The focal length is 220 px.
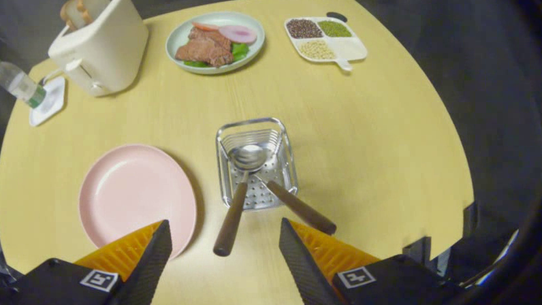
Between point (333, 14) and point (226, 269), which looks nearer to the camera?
point (226, 269)

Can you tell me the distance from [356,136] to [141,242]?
1.085 ft

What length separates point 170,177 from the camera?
29.3cm

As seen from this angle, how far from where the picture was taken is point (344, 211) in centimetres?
30.1

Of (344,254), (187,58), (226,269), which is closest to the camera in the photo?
(344,254)

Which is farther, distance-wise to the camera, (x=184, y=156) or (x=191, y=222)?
(x=184, y=156)

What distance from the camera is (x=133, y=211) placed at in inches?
10.84

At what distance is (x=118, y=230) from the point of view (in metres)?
0.26

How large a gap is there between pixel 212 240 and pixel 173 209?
74 millimetres

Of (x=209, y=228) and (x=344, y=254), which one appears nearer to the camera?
(x=344, y=254)

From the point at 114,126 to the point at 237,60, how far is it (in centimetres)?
26.3

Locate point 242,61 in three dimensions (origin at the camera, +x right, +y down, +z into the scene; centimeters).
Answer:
(-4.3, -17.6, 34.6)

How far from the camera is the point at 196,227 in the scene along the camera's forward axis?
0.922 feet

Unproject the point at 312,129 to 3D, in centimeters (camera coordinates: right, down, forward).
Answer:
(6.6, -4.1, 34.2)

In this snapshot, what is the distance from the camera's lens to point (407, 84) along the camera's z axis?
15.31 inches

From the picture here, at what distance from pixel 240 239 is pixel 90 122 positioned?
37.0cm

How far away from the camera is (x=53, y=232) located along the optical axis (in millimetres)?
239

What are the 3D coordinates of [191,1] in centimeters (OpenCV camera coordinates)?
(-20.9, -51.2, 47.8)

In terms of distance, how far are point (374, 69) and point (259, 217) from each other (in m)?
0.38

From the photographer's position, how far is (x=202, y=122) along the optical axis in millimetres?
337

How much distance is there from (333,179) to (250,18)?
395mm

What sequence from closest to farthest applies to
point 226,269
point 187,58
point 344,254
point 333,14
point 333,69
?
point 344,254
point 226,269
point 187,58
point 333,69
point 333,14

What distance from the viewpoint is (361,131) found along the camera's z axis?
13.59 inches
